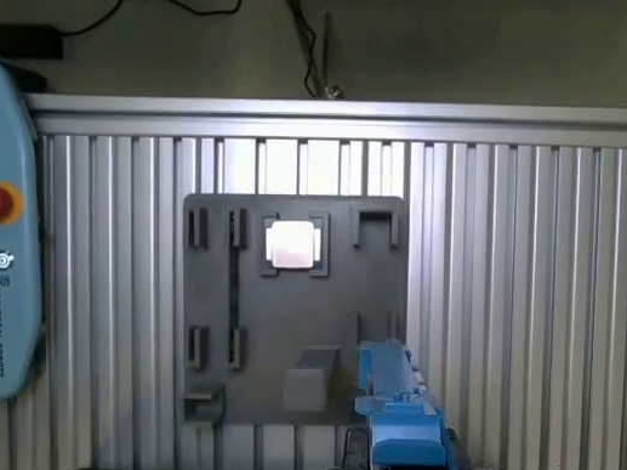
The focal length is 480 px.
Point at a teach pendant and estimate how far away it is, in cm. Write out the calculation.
Location: (4, 243)
Opposite edges: (10, 77), (10, 396)
Size in pixels = 396 - 77 = 319 px
True size ≈ 27.8 cm
Depth = focal length * true size / size in pixels = 480 * 27.8 / 319 = 41.8 cm
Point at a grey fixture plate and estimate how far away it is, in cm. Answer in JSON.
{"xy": [257, 351], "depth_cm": 45.1}
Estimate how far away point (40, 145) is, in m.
0.443
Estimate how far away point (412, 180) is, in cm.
44.8
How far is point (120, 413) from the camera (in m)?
0.454
